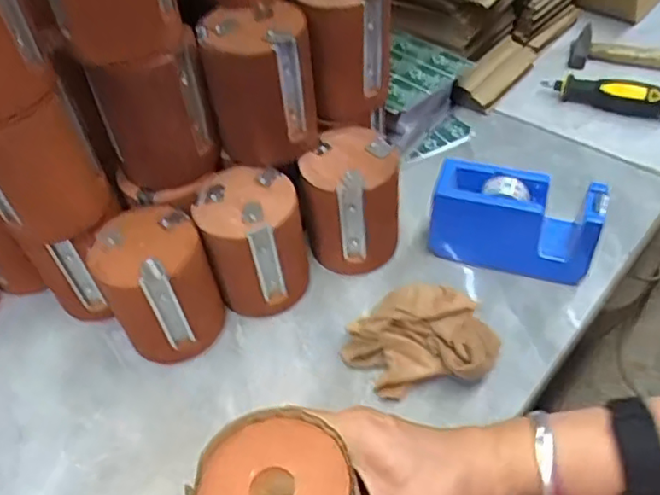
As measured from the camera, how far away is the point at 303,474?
0.31m

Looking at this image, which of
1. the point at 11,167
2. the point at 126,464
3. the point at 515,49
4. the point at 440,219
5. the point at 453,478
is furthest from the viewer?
the point at 515,49

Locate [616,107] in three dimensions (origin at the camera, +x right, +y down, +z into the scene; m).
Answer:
(0.295, -0.144, 0.626)

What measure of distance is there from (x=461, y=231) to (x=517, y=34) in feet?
1.02

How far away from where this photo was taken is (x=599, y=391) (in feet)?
3.93

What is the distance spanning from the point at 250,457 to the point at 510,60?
1.797 ft

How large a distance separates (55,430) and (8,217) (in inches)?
6.29

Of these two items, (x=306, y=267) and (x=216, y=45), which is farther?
(x=306, y=267)

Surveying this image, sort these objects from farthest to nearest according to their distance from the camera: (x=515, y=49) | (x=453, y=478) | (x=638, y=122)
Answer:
(x=515, y=49) → (x=638, y=122) → (x=453, y=478)

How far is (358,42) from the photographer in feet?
1.50

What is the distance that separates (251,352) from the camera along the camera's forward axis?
487 millimetres

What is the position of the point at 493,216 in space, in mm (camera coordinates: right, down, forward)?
(129, -25, 483)

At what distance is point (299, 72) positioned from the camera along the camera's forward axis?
43.8 centimetres

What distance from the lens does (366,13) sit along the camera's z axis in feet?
1.44

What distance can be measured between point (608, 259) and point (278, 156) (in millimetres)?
293

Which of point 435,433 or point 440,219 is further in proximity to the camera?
point 440,219

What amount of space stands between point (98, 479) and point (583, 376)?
3.377 feet

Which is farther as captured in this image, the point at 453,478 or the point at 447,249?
the point at 447,249

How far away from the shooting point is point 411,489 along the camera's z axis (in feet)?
1.08

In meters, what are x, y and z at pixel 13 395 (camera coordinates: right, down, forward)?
(-0.244, 0.114, 0.469)

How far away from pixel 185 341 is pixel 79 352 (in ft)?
0.32

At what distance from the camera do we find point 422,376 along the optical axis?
0.44m

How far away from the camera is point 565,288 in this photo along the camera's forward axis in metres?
0.50
